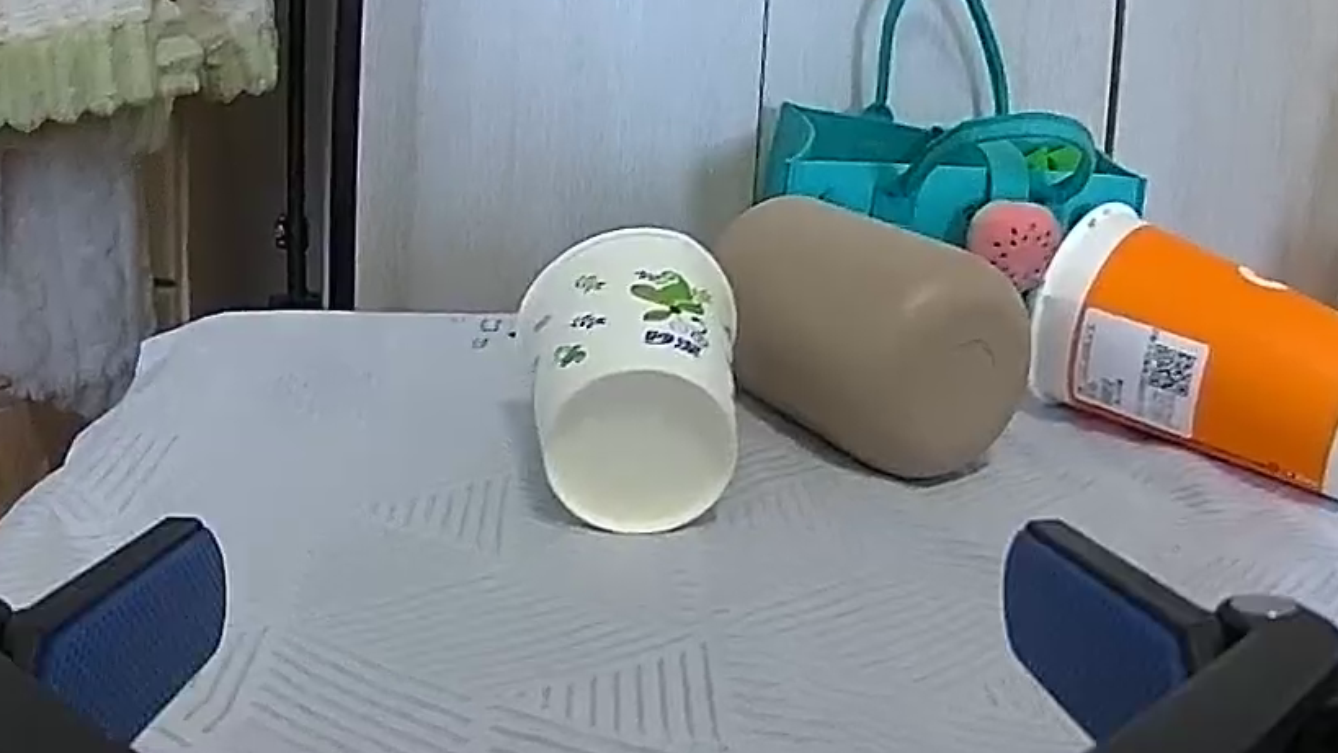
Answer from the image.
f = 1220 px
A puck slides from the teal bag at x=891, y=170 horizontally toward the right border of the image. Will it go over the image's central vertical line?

No.

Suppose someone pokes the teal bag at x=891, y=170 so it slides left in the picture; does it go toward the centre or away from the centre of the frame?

Toward the centre.

